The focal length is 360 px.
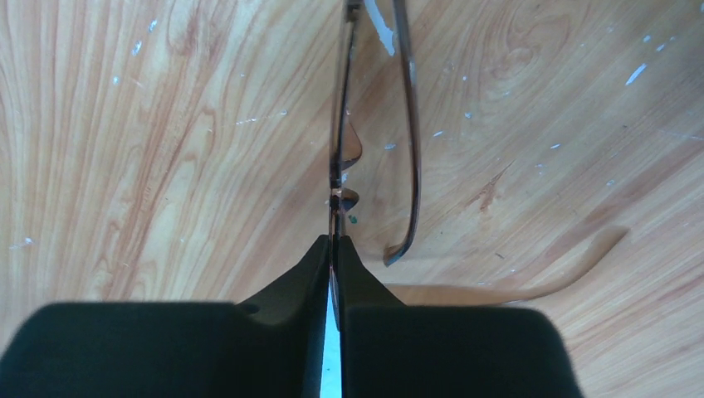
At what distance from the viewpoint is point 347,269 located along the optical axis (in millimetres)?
105

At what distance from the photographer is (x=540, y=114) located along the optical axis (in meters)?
0.149

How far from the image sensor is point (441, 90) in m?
0.142

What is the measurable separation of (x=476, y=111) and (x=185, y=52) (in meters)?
0.115

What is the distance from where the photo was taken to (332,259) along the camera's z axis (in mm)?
125

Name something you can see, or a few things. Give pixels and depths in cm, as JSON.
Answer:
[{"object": "sunglasses", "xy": [334, 158], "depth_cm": 15.9}]

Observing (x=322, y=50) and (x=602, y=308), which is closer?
(x=322, y=50)

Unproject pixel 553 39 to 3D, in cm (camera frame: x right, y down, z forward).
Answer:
(7.6, -5.8, 13.1)

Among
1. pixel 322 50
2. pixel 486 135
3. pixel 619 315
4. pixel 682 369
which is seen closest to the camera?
pixel 322 50

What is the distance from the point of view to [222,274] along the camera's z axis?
20.2cm

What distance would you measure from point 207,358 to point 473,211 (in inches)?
6.59

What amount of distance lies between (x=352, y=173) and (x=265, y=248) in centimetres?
6.6

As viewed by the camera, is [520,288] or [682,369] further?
[682,369]

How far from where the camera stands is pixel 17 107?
13.9 centimetres

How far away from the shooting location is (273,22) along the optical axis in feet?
0.409

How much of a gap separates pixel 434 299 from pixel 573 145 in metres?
0.118

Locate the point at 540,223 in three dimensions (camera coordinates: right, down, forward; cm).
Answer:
(10.0, 1.4, 18.6)

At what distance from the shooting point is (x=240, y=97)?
5.52 inches
